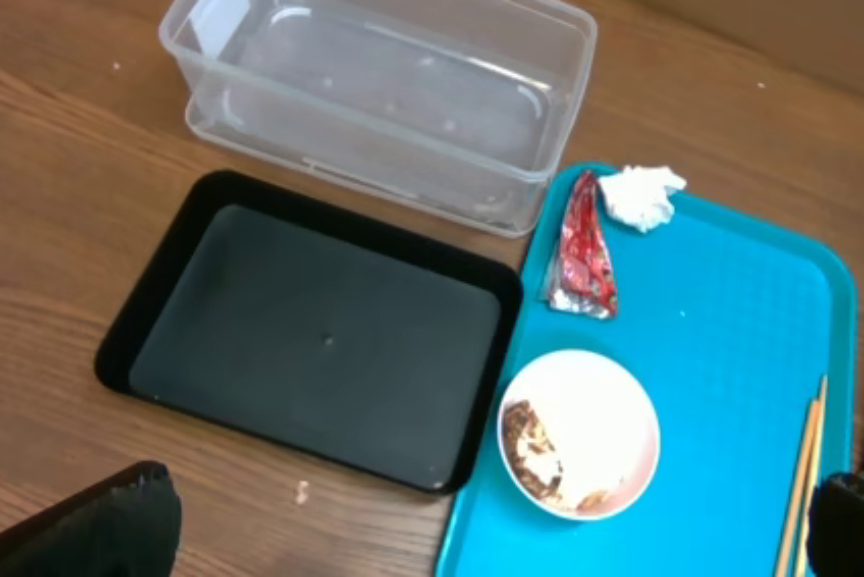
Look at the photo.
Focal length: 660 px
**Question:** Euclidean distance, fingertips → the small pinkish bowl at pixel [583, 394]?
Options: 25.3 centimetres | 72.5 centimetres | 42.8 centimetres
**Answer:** 42.8 centimetres

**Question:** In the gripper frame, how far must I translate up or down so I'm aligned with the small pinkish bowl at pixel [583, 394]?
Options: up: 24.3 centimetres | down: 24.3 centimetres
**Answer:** down: 24.3 centimetres

